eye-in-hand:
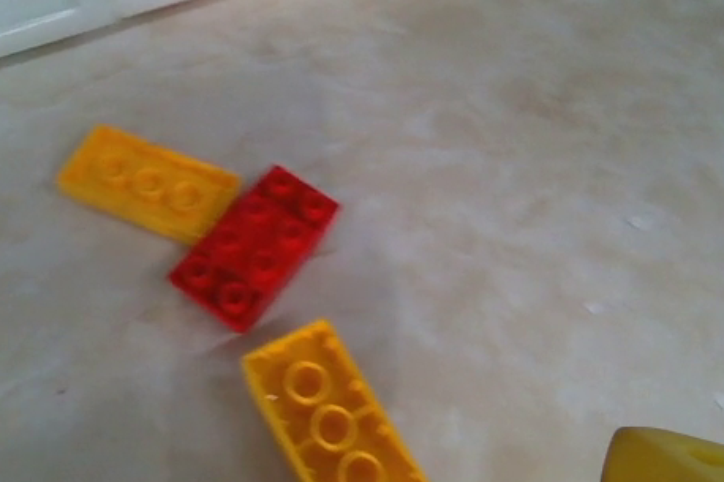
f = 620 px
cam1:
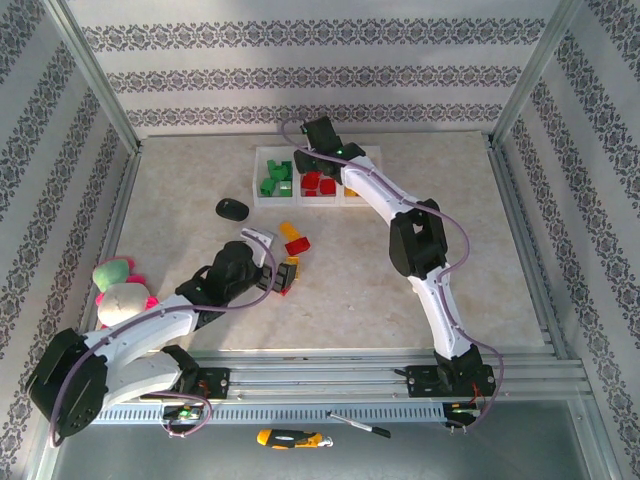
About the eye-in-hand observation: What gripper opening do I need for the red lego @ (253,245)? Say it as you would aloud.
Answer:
Three centimetres
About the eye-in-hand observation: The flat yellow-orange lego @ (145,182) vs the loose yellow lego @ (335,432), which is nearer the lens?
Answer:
The loose yellow lego
